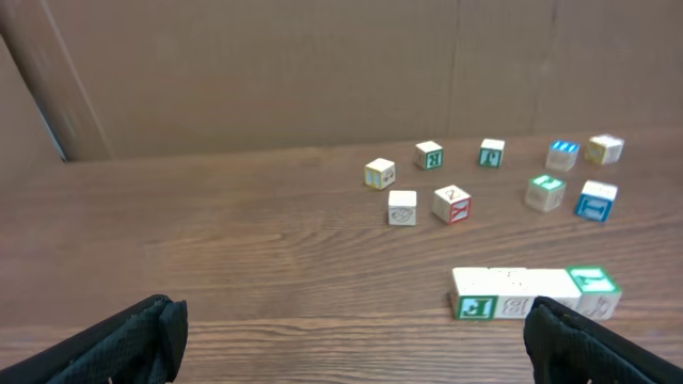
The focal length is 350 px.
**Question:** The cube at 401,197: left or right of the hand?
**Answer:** Right, I think.

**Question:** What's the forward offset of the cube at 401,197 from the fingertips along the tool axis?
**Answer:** 11.1 in forward.

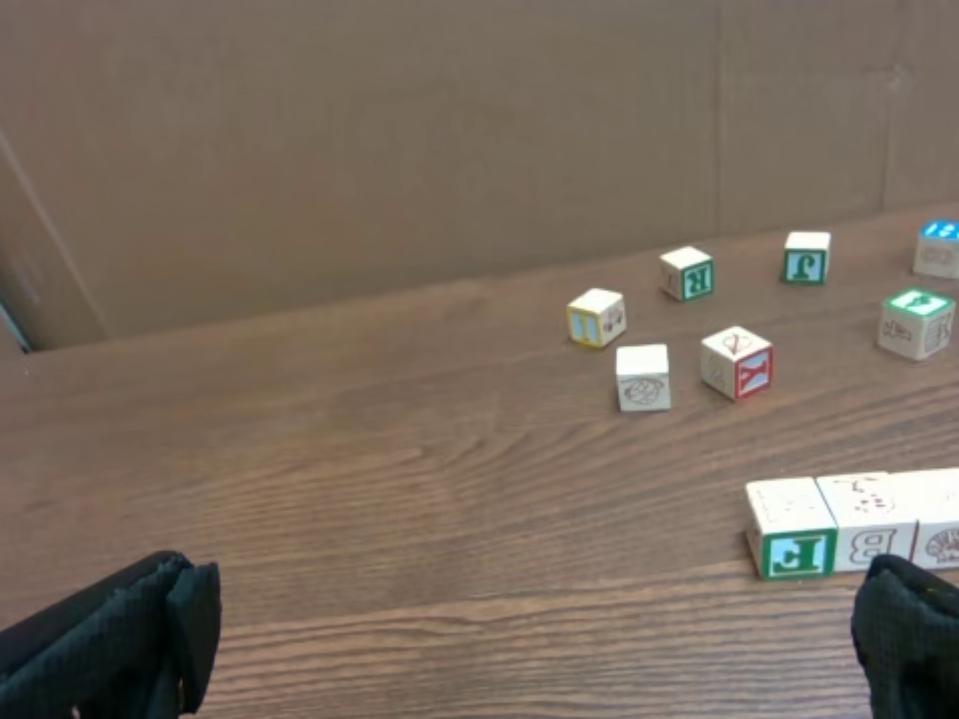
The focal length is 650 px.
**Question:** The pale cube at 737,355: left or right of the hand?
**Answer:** Right, I think.

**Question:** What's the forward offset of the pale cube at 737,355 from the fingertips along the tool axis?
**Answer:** 10.6 in forward.

